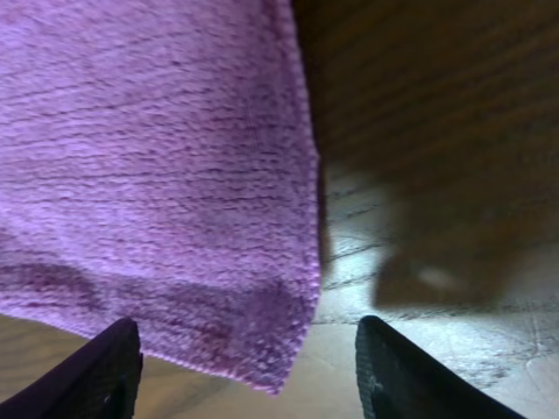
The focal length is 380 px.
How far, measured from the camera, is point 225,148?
0.101 metres

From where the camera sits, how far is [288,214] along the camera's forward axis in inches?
4.01

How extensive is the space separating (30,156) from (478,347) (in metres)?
0.151

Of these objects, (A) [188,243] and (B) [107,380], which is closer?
(B) [107,380]

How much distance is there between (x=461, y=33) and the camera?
78 millimetres

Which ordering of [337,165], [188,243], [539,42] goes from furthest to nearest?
[188,243]
[337,165]
[539,42]

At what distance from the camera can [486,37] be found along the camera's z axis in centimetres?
7.7

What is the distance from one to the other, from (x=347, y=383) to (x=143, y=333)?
0.071 meters

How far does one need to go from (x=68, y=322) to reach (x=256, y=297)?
0.085 m

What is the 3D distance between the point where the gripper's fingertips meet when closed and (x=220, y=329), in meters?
0.027

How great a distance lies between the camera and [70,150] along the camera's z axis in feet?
0.393

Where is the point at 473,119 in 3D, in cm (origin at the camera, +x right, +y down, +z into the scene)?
(4.0, -1.9, 8.2)

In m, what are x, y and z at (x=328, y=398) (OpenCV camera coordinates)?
(0.016, 0.060, 0.122)

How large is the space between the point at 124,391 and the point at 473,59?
10.4 cm

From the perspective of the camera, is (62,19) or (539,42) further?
(62,19)

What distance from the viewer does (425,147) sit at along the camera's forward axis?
8.7 cm

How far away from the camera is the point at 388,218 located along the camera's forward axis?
95 mm

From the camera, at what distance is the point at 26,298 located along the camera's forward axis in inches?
5.66

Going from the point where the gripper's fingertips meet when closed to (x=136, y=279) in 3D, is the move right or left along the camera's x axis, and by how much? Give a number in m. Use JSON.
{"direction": "left", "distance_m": 0.041}

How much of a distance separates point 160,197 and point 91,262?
46 millimetres

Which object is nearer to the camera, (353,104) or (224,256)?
(353,104)

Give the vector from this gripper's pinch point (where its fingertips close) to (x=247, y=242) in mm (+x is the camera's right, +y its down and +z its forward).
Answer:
(0, -25, 14)

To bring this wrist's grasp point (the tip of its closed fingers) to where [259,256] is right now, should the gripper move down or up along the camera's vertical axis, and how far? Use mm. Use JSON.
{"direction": "up", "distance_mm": 21}

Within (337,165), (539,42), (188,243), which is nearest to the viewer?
(539,42)

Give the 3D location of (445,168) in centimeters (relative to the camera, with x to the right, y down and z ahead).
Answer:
(3.6, -0.9, 8.7)

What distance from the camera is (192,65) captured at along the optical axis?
96mm

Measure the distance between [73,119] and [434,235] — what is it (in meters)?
0.111
